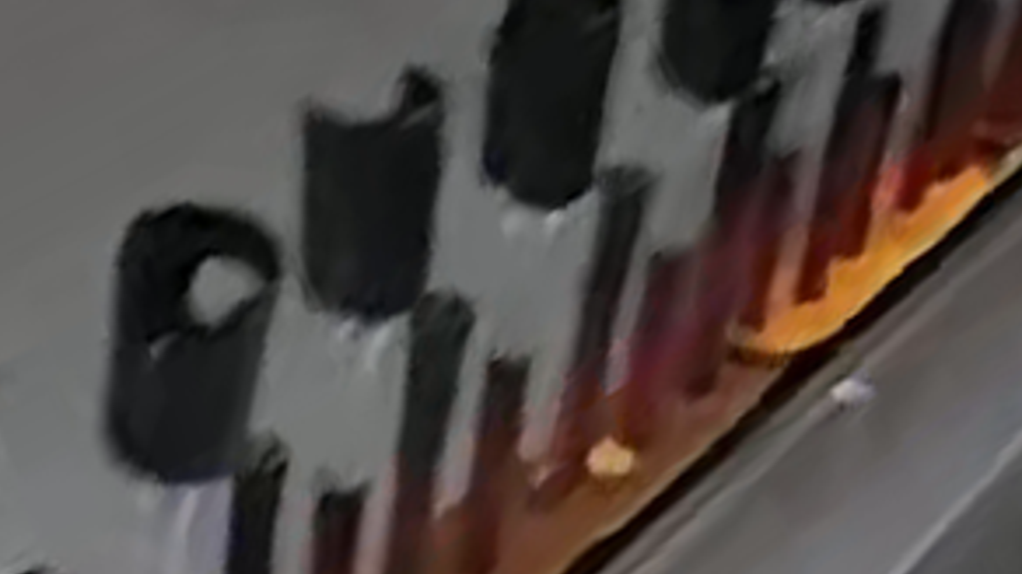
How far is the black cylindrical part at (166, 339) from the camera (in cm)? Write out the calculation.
Endpoints: (214, 205), (157, 483)
Real span: about 7.5 cm
Span in the image = sqrt((214 - 157)^2 + (483 - 205)^2) = 284 px
Focal length: about 2660 px
Depth = focal length * real span / span in the image = 2660 * 7.5 / 284 = 70.2 cm
